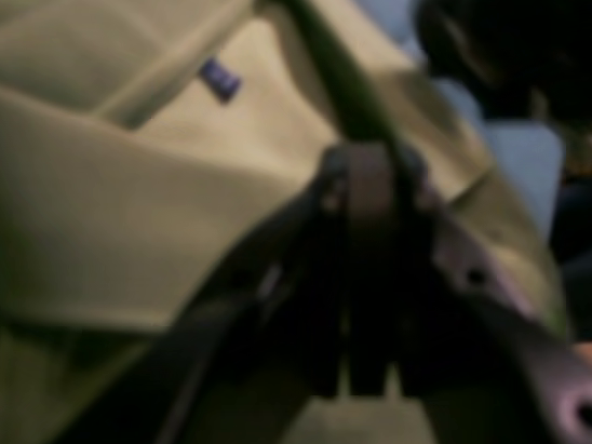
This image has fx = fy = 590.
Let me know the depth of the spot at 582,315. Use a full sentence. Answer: The estimated depth of the spot at 582,315 from the camera is 87.4cm.
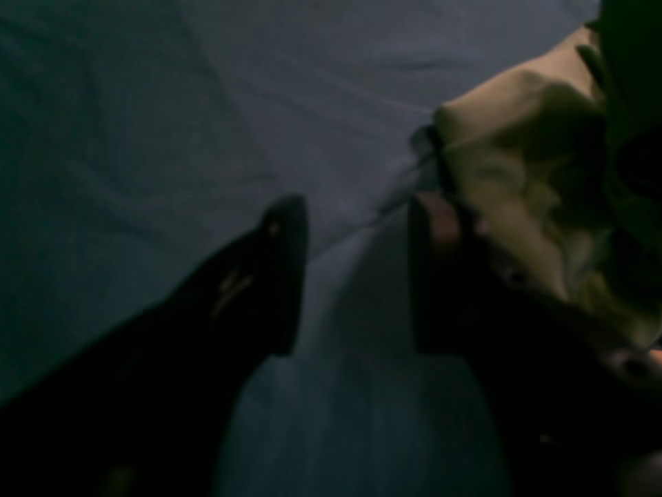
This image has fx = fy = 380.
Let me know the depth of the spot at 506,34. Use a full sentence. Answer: The estimated depth of the spot at 506,34 from the camera is 21.9cm.
